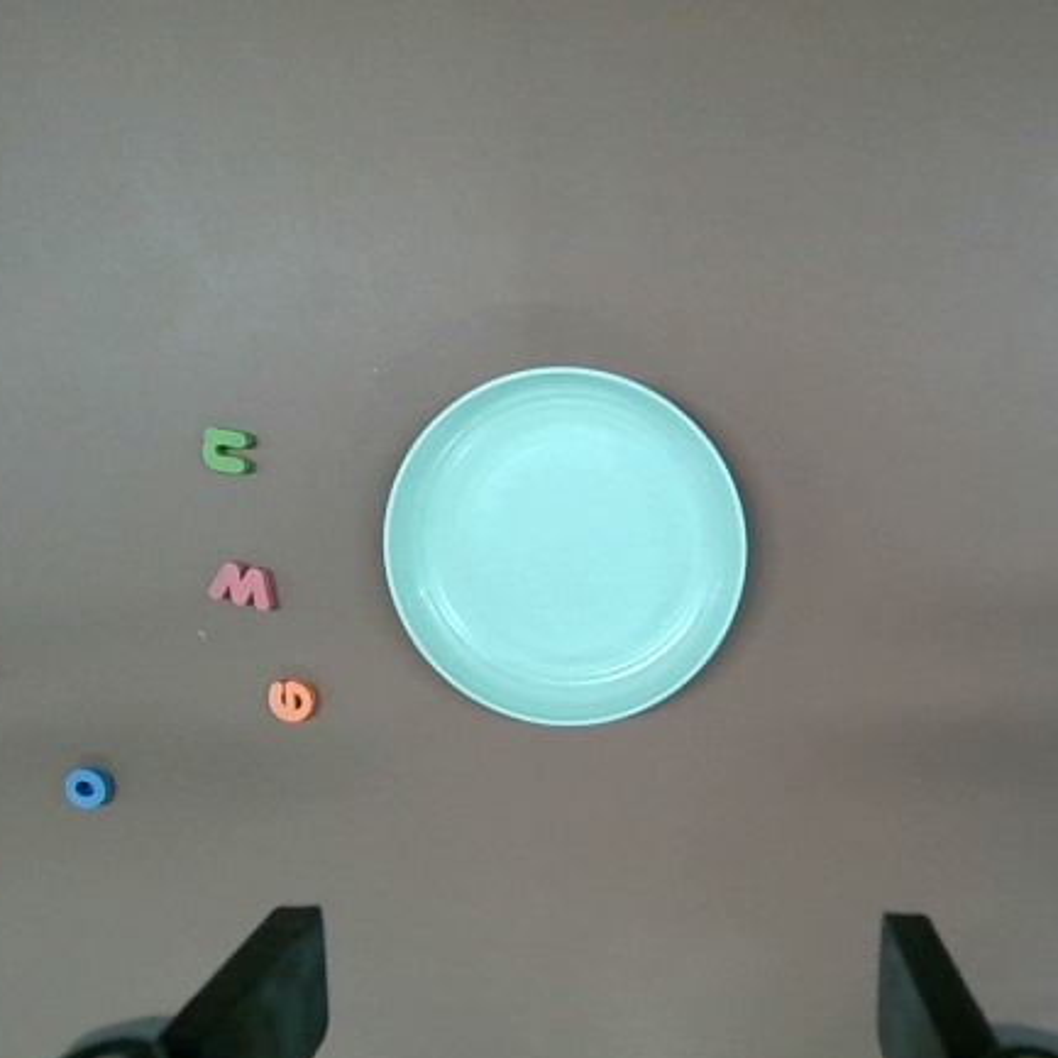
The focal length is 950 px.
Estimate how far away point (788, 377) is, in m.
0.519
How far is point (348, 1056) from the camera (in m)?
0.613
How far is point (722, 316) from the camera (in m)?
0.514
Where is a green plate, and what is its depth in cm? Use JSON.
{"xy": [568, 543], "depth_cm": 53.4}
